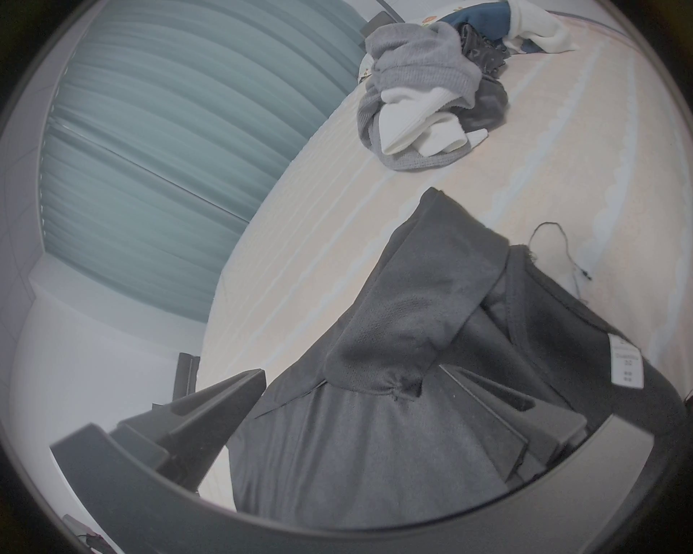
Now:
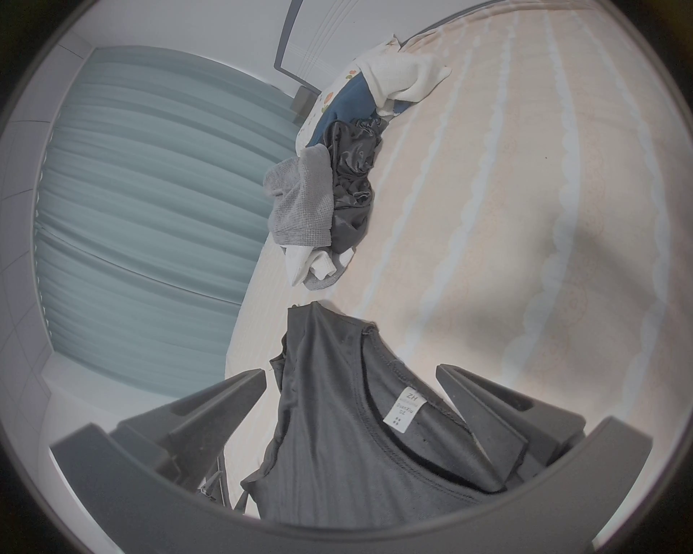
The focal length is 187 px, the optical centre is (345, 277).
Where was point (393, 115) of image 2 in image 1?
[519, 51]
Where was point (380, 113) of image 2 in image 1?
[506, 43]
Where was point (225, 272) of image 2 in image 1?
[241, 184]
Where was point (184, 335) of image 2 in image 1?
[182, 245]
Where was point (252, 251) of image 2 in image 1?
[276, 167]
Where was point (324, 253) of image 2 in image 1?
[454, 118]
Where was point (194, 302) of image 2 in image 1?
[199, 210]
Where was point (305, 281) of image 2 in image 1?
[398, 156]
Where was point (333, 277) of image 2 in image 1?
[451, 155]
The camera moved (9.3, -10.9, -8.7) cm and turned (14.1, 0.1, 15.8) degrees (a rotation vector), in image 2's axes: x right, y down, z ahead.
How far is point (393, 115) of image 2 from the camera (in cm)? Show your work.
In image 1: (519, 51)
Lens distortion: too large to triangulate
Depth by eye ≈ 28.6 cm
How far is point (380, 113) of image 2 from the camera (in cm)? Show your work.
In image 1: (506, 43)
Lens distortion: too large to triangulate
Depth by eye ≈ 28.3 cm
